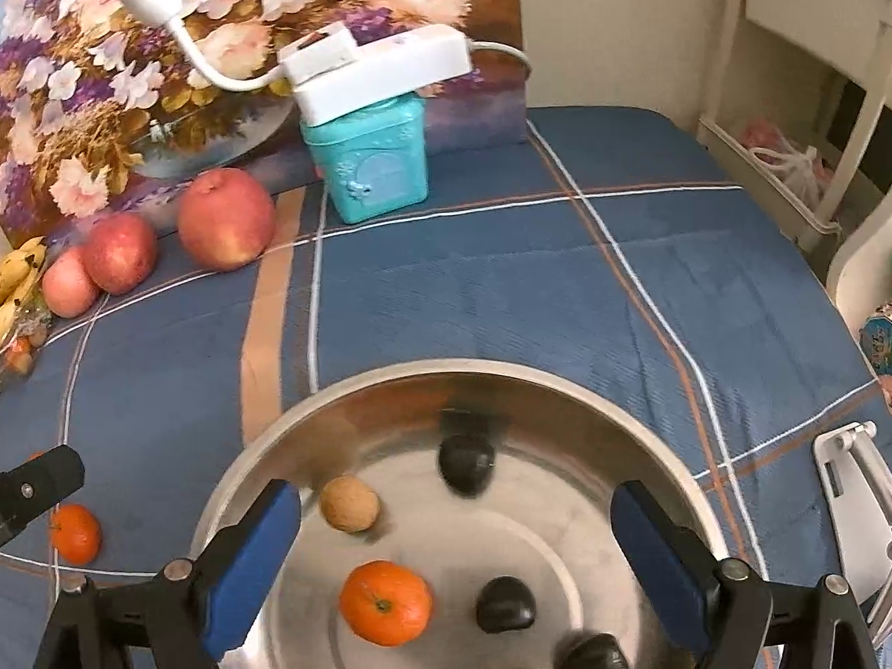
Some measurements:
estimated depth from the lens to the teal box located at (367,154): 9.5 in.
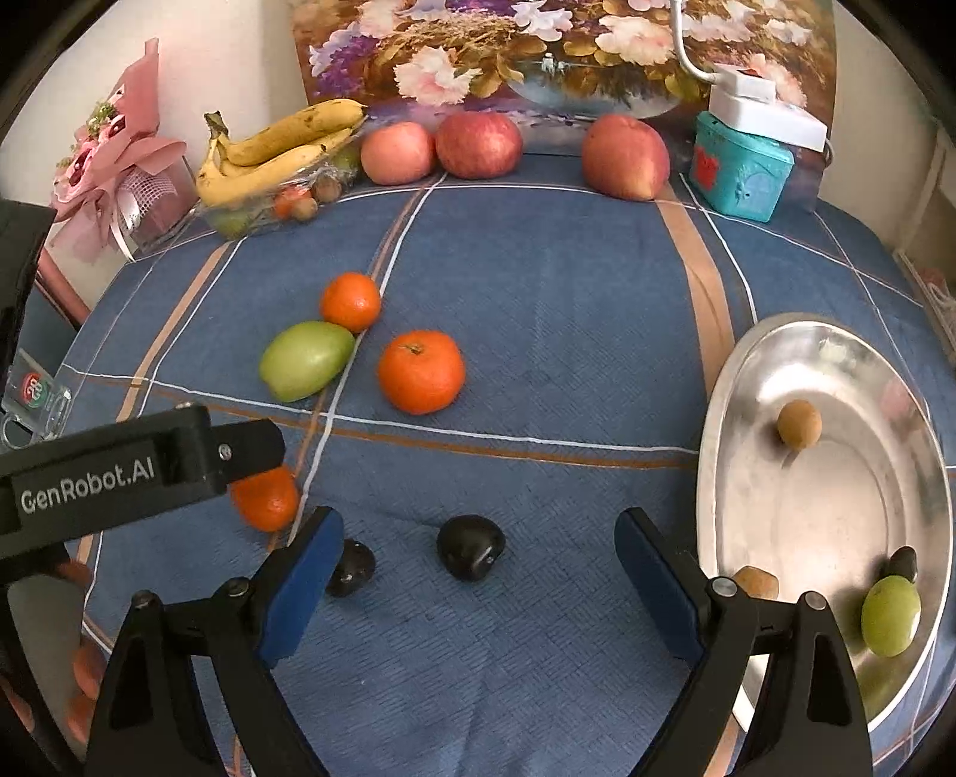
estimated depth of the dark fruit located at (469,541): 5.0 in.
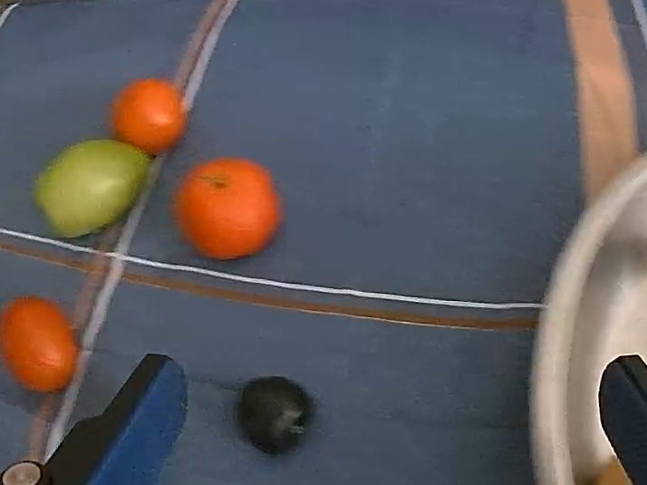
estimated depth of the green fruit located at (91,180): 8.0 in.
